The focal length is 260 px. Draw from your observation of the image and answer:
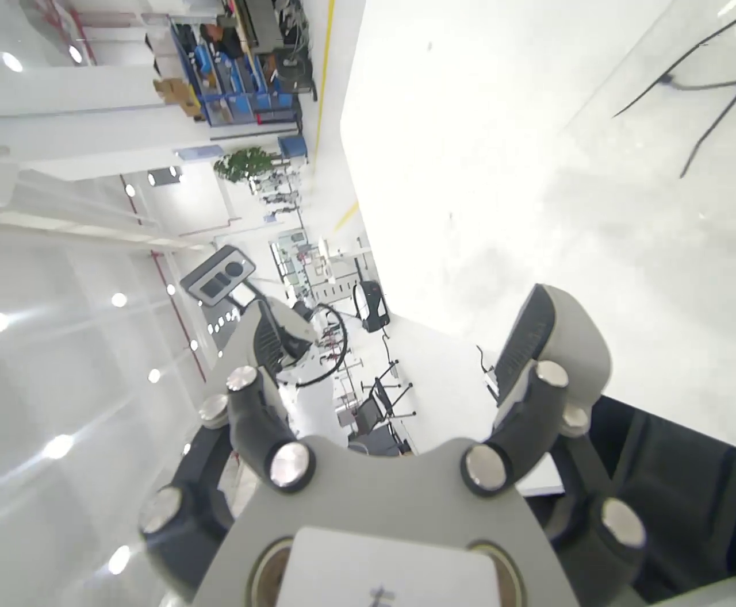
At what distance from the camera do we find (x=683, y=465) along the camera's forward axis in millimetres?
482

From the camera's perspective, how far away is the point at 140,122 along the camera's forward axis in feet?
12.46

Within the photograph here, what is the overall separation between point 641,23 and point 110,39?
23.020 ft

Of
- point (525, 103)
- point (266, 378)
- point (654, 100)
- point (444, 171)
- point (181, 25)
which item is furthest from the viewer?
point (181, 25)

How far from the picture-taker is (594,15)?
16.6cm

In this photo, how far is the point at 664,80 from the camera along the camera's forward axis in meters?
0.15

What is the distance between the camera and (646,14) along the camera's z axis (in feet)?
0.47

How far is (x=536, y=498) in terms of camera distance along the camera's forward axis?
0.49 meters

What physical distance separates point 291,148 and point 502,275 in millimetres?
5444

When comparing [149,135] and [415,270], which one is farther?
[149,135]

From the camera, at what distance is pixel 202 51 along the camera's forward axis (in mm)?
3501

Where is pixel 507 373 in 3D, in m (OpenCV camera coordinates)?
(0.040, 0.031, 0.087)

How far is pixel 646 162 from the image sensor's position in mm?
164

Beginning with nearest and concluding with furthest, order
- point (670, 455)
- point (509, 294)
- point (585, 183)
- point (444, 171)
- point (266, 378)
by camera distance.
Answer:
1. point (266, 378)
2. point (585, 183)
3. point (509, 294)
4. point (444, 171)
5. point (670, 455)

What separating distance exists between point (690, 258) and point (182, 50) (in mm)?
5563

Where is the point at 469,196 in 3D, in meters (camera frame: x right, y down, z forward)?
(0.101, -0.112, 0.328)

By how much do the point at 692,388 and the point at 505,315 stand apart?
0.17m

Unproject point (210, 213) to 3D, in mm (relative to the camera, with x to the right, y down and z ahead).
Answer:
(-4102, -1601, 5830)

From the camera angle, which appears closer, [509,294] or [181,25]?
[509,294]

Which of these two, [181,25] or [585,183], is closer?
[585,183]

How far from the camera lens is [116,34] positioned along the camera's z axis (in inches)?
156.77

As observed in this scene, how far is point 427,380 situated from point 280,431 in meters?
2.96

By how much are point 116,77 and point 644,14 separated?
19.552 feet
